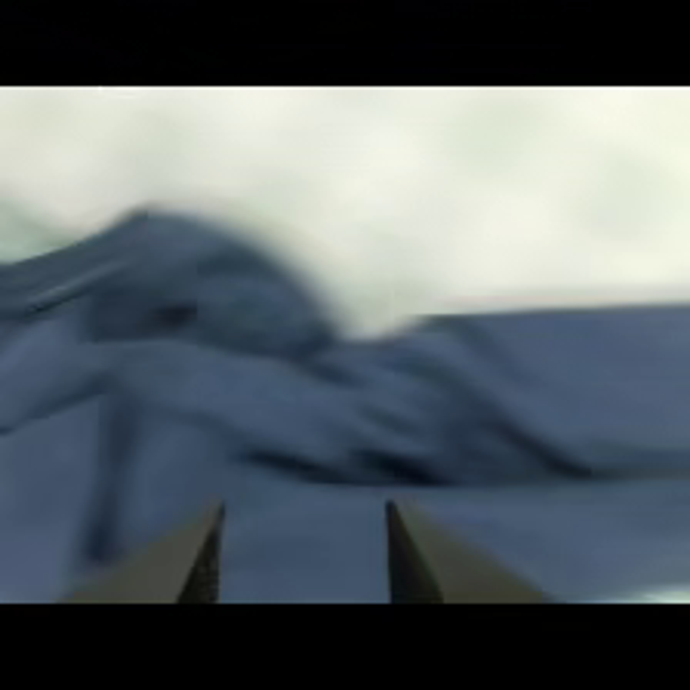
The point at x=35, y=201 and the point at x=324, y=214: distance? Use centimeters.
around 17 centimeters
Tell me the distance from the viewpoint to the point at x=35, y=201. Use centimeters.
around 41 centimeters
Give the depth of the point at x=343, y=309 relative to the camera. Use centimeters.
around 37 centimeters
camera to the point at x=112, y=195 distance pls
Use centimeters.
around 40 centimeters
